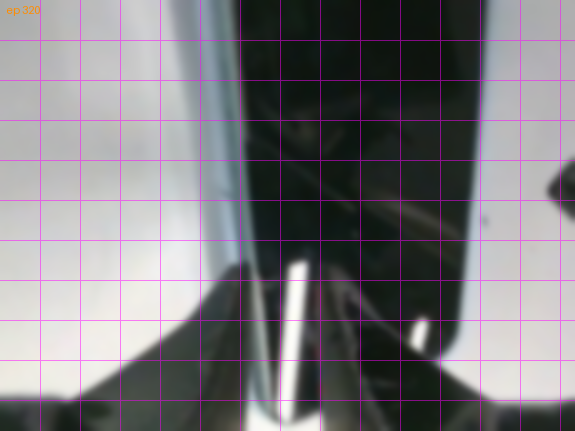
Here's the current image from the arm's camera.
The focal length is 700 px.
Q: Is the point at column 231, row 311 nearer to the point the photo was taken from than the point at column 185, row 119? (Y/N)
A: Y
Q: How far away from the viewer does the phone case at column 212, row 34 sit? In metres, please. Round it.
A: 0.16m
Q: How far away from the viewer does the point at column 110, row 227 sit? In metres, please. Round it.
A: 0.17m
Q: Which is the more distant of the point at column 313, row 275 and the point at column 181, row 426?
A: The point at column 313, row 275
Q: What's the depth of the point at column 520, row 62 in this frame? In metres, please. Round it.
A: 0.20m
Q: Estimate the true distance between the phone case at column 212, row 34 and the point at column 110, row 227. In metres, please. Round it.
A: 0.05m
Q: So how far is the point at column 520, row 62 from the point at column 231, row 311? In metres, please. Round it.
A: 0.13m
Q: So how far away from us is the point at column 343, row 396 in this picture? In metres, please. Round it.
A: 0.09m
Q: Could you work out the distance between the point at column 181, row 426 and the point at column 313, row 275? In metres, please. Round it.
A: 0.13m
